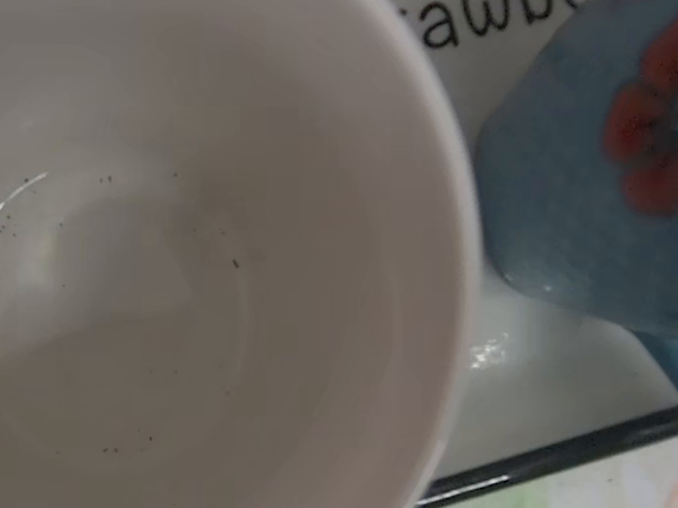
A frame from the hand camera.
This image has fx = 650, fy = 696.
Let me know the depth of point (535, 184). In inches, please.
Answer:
5.8
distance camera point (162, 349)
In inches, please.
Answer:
5.8
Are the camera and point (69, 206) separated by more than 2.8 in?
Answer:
yes
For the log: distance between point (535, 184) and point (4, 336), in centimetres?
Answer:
11.6
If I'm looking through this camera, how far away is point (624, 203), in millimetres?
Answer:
120
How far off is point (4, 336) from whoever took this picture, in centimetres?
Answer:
13.6
